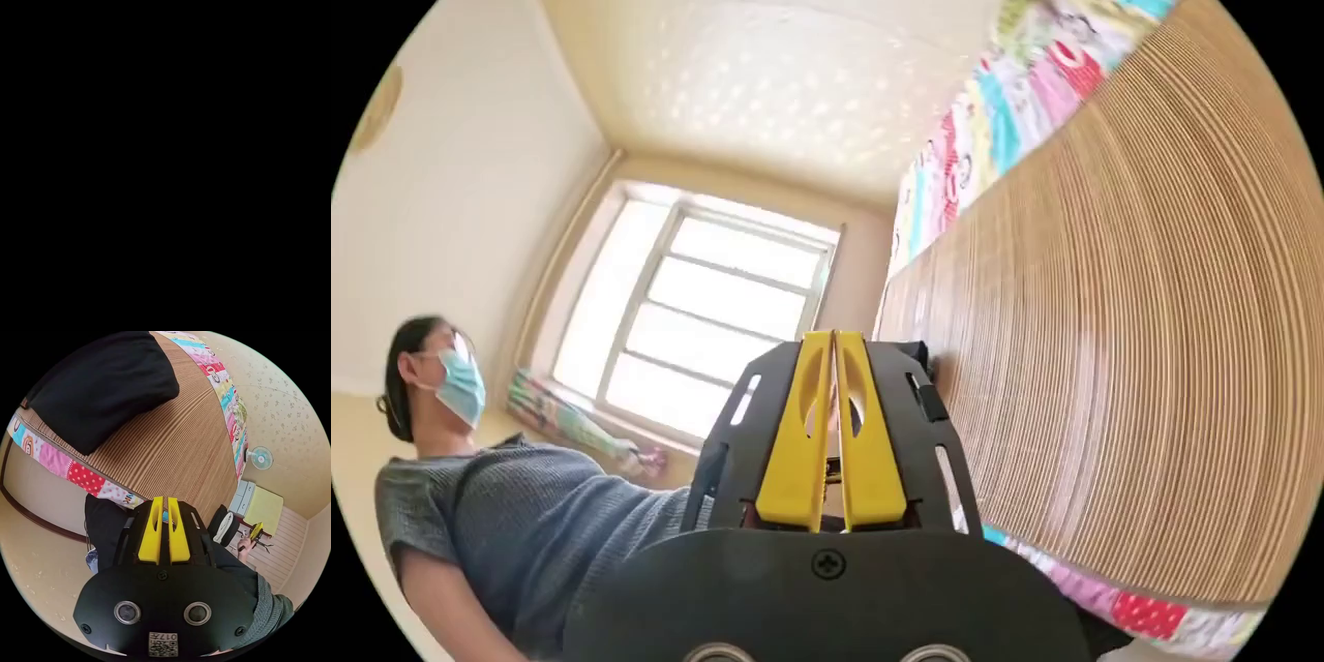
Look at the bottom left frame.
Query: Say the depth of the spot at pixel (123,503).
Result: 32.0cm
